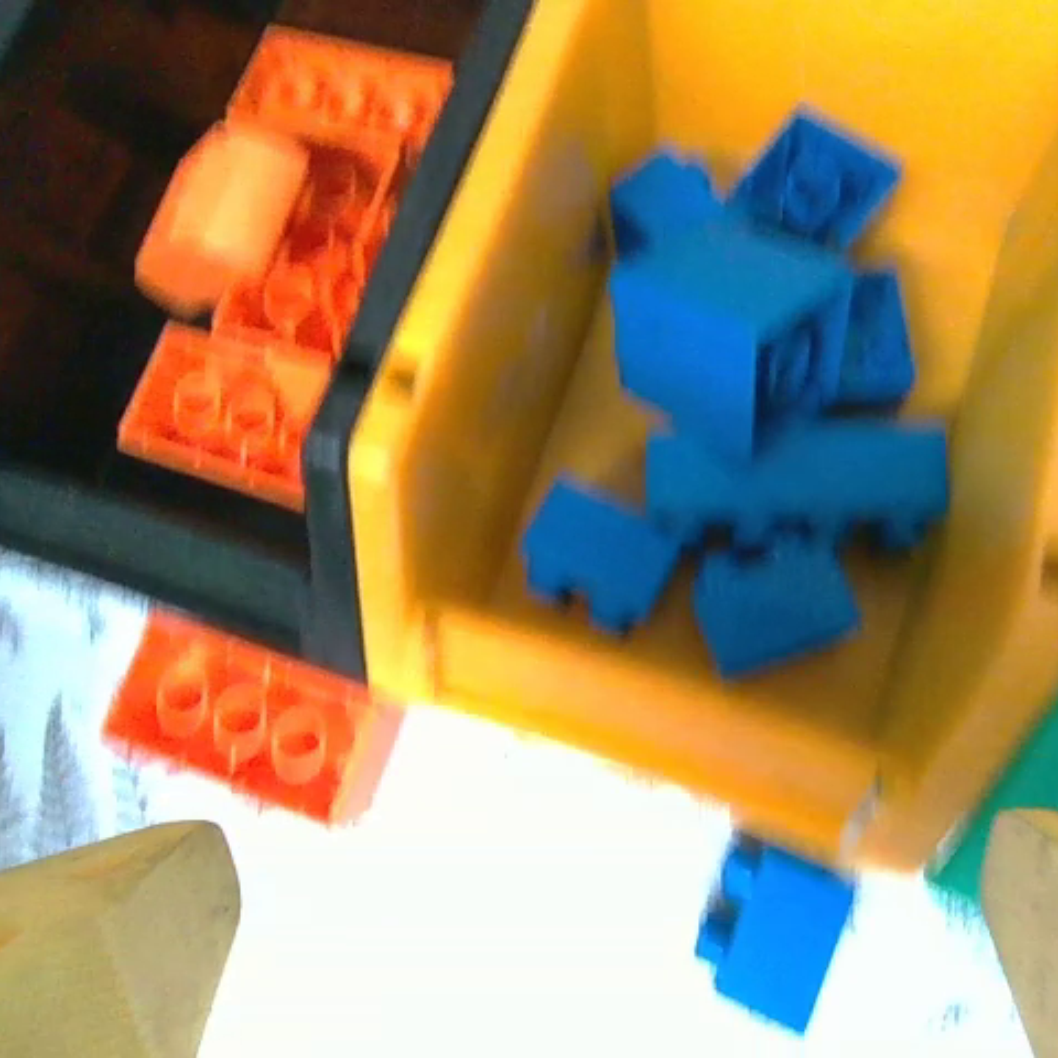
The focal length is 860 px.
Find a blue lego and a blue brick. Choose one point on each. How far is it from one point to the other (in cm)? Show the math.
Blue lego: at (781, 909), depth ≈ 17.2 cm
Blue brick: at (821, 186), depth ≈ 21.0 cm
Offset in the image plane ≈ 16.1 cm
Depth offset = 21.0 − 17.2 = 3.8 cm
Straight-line distance = √(offset in the image plane² + depth offset²) = √(16.1² + 3.8²) = 16.5 cm
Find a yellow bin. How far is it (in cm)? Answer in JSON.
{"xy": [1030, 120], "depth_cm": 19.1}
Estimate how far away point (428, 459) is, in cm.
15.8
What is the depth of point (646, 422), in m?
0.224
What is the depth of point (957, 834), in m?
0.154
